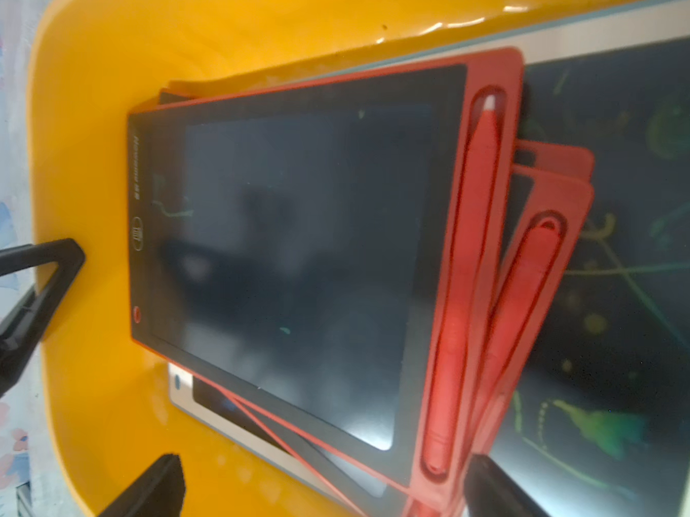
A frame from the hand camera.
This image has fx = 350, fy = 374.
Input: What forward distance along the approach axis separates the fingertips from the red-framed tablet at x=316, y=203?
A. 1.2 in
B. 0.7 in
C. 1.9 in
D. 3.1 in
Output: D
